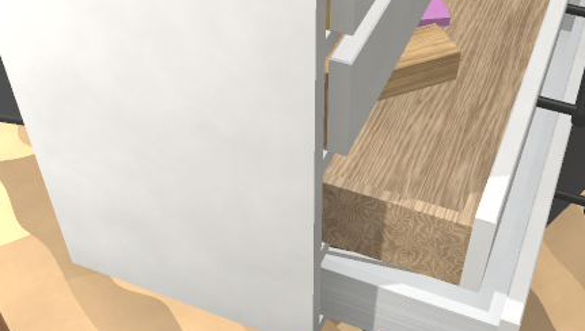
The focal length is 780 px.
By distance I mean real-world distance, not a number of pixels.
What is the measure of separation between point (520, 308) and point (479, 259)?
0.06 metres

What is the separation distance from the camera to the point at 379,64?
1.439ft

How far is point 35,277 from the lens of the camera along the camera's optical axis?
1.945 ft

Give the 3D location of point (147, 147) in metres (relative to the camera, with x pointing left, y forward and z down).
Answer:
(0.086, 0.463, -0.011)

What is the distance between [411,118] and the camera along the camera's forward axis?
0.57 m

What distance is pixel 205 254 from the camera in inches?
20.35

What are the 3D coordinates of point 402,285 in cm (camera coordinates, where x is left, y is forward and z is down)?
(-7.1, 50.0, 7.7)

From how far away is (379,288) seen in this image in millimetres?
501

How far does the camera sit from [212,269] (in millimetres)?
526

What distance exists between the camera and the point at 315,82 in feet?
1.23

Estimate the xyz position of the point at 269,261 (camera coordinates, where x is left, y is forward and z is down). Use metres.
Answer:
(0.014, 0.492, 0.060)

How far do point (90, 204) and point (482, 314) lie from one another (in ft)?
0.88

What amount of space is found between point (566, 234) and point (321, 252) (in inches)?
9.38

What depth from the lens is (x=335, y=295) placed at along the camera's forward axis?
1.725 ft

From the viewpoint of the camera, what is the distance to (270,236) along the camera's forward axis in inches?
18.64
